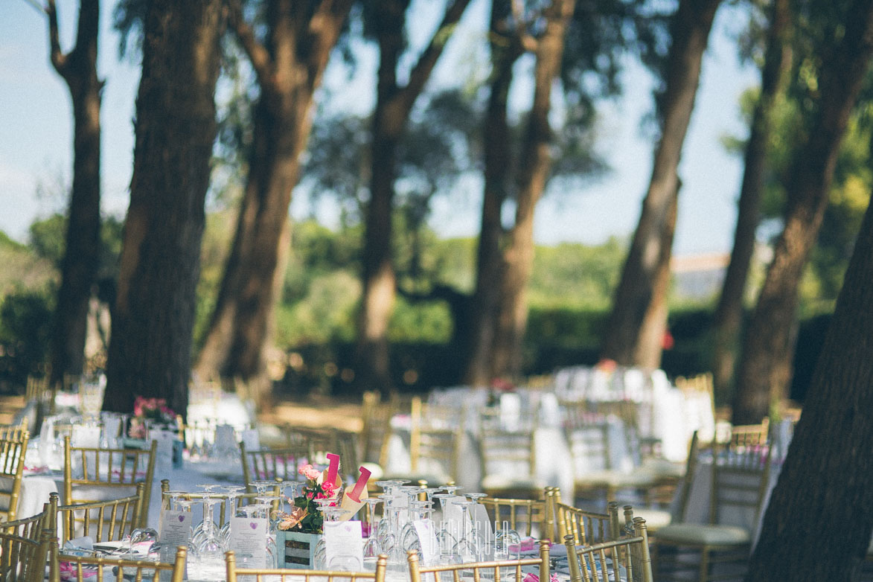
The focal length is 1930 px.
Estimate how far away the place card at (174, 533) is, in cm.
657.0
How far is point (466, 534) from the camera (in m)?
6.453
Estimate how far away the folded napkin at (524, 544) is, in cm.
719.5
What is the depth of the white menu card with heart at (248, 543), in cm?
619.9
